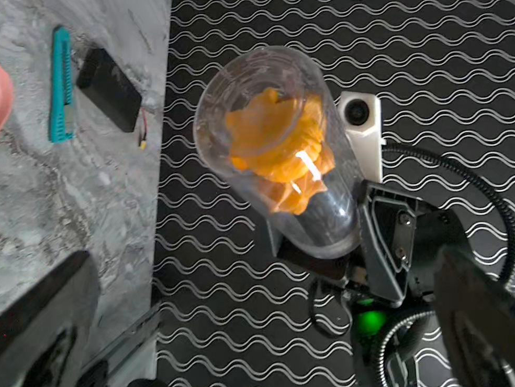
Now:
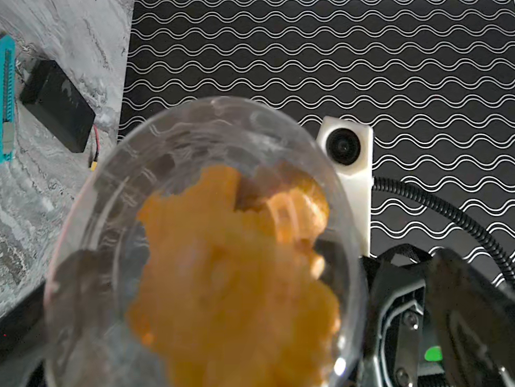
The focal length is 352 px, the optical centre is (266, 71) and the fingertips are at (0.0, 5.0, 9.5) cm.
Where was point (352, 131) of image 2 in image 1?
[363, 99]
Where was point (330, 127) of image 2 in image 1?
[348, 97]
